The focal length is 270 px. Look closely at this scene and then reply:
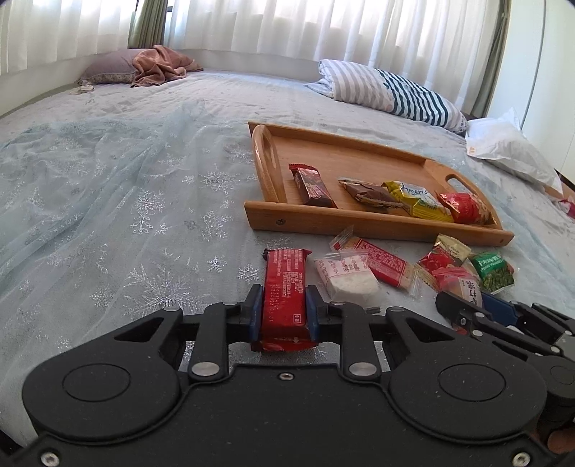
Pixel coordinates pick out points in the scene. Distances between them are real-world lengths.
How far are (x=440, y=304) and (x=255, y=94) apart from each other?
33.31 inches

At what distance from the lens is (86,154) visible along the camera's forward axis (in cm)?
27.6

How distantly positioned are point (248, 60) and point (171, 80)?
2.376 feet

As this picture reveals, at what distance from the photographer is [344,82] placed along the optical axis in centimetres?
108.0

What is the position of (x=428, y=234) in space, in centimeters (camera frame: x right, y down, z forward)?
(15.1, 0.9, 26.0)

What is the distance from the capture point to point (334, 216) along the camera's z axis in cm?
23.1

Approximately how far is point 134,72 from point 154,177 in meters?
0.927

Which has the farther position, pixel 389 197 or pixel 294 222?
pixel 389 197

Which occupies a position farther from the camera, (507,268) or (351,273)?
(507,268)

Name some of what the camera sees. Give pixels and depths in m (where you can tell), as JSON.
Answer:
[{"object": "bed", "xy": [126, 201], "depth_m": 0.214}, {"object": "wooden tray", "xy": [359, 219], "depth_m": 0.236}, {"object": "red snack bar", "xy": [286, 298], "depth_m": 0.145}, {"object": "flat red-and-clear packet", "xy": [385, 264]}, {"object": "white wrapped cake", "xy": [347, 278], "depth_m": 0.178}]

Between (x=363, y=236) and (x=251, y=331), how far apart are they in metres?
0.177

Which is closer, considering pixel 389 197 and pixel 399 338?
pixel 399 338

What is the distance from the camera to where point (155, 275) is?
0.161 metres

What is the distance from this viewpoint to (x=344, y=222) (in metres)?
0.236

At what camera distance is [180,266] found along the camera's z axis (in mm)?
175

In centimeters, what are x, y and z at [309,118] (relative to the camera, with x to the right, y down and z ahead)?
(5.3, -26.2, 61.4)

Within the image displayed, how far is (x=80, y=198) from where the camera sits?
0.662 ft

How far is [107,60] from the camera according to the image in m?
0.831
